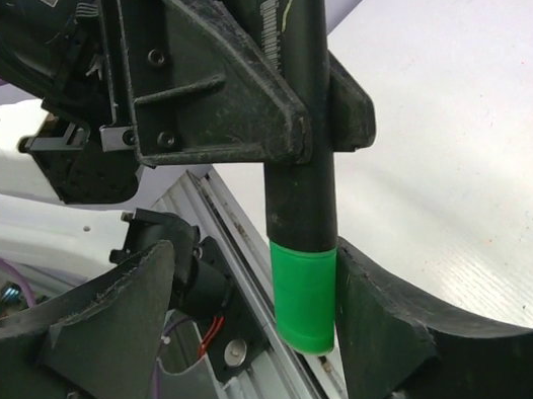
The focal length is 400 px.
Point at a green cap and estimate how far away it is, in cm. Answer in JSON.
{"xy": [303, 274], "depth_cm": 11.4}
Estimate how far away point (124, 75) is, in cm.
15.5
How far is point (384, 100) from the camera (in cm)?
49.9
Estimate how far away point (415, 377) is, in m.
0.064
